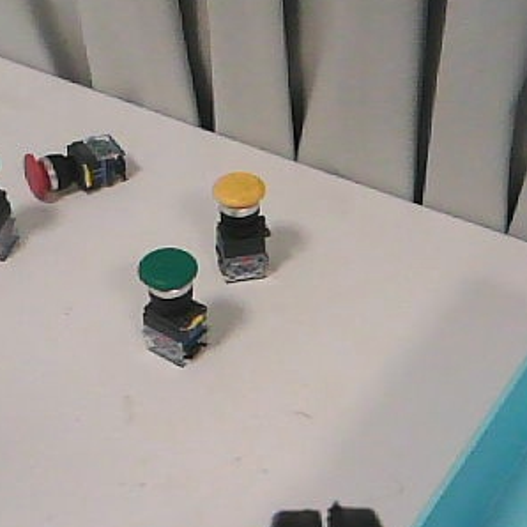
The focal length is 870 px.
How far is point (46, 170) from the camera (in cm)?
70.9
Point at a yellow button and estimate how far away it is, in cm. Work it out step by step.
Location: (239, 190)
Edges: (213, 190), (264, 190)
Size in the image = 264 − 213 = 51 px
Real size ≈ 3.7 cm
Distance from the camera = focal length × real size / size in the image = 870 × 3.7 / 51 = 63.1 cm
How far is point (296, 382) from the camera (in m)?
0.599
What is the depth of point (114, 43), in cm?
80.0
